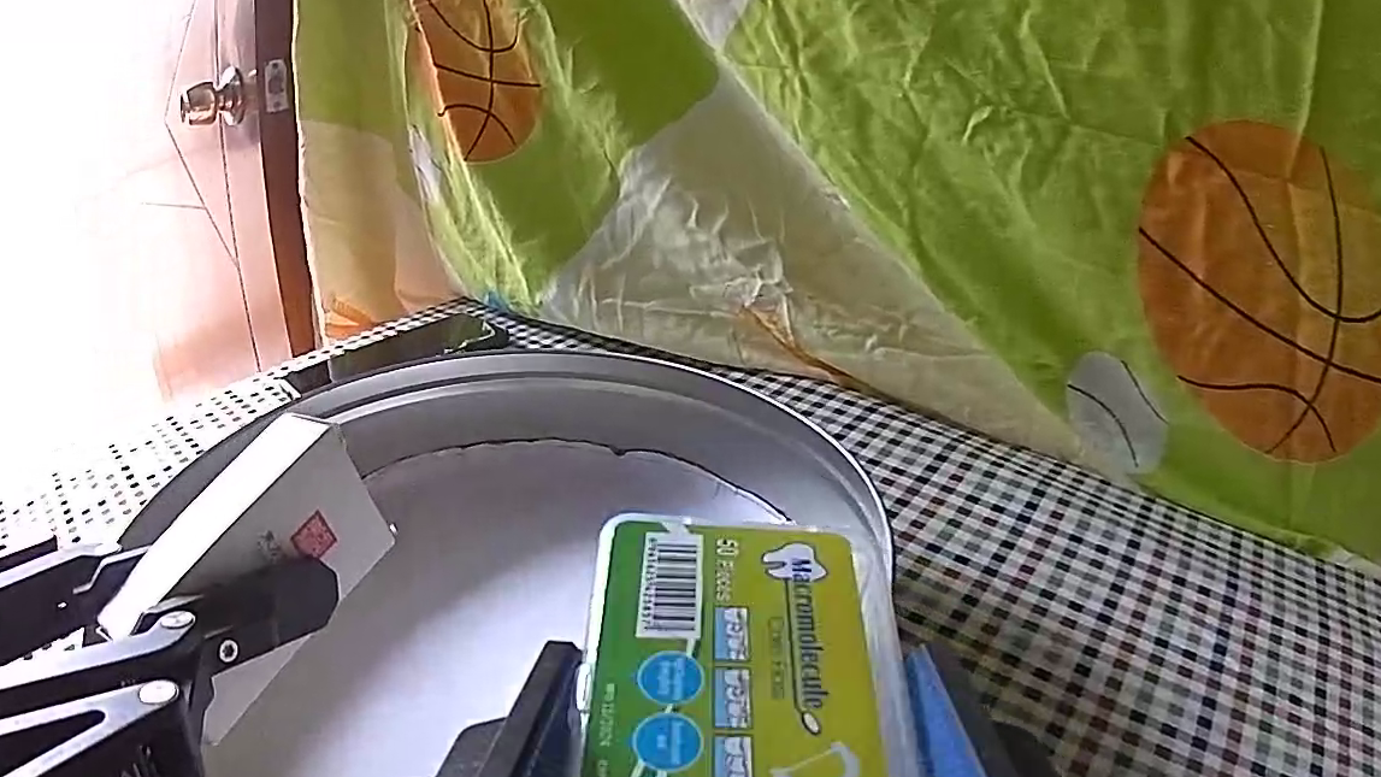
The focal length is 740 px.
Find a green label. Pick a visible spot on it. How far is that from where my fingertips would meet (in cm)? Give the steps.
Where the fingertips would meet: at (749, 671), depth ≈ 12.9 cm
Green label: at (731, 766), depth ≈ 9.3 cm
Forward = object depth - fingertip depth = 9.3 - 12.9 = -3.6 cm
Right of the fingertips ≈ -0.3 cm
Down from the fingertips ≈ 0.3 cm
Distance = √(forward² + right² + down²) = √((-3.6)² + (-0.3)² + 0.3²) = 3.6 cm
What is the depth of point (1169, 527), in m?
0.341
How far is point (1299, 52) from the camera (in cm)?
21.1
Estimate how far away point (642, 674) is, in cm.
10.4
